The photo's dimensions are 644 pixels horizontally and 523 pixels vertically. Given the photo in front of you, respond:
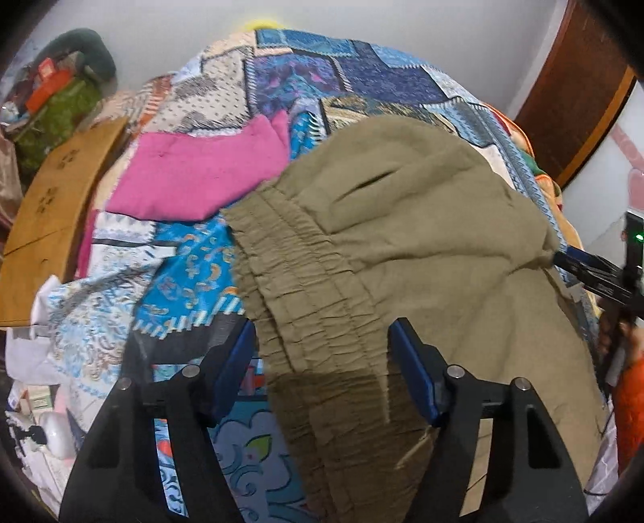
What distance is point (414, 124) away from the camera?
188 mm

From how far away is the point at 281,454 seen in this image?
99mm

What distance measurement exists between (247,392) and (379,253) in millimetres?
110

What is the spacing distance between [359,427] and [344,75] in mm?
580

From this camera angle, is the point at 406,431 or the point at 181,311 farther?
the point at 181,311

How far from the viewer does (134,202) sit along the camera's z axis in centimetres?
22.8

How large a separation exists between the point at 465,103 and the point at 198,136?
1.644ft

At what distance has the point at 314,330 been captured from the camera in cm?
11.3

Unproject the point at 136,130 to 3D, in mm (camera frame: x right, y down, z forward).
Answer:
(-508, -346, 455)

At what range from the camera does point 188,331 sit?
6.72 inches

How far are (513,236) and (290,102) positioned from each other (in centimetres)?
32.5

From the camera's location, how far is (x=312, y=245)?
14.2cm

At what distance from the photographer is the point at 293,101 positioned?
299 millimetres

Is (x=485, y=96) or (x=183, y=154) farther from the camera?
(x=485, y=96)

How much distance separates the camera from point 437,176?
0.545 ft

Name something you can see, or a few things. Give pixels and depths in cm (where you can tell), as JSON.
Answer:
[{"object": "elastic waistband", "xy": [298, 290]}, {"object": "folded pink cloth", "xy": [193, 177], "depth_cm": 26.6}, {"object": "wooden board", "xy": [56, 209]}, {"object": "blue patchwork bedspread", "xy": [322, 77], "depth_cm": 40.5}]

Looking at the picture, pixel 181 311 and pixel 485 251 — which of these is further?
pixel 181 311

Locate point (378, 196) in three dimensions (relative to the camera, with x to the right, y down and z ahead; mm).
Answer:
(36, -41, 156)
